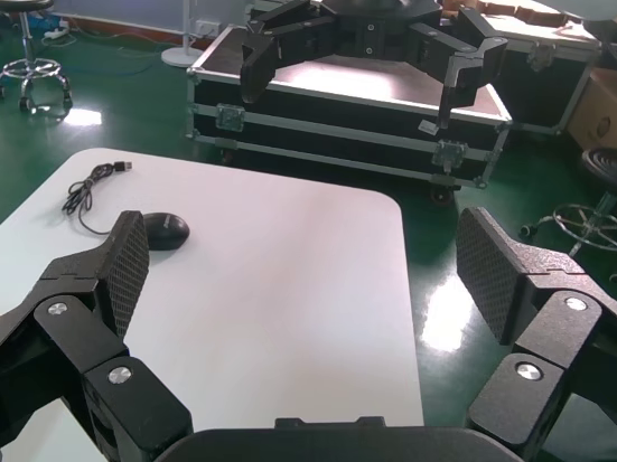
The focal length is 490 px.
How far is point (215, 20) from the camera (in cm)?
318.3
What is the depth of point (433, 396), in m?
1.322
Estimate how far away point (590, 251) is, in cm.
188.7
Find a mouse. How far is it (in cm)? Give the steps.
Position in the image: (165, 231)
Opposite edges: (166, 213), (166, 250)
Size in pixels = 250 − 213 = 37 px
Physical size ≈ 4.7 cm
Depth = focal length × physical size / size in pixels = 490 × 4.7 / 37 = 62.2 cm
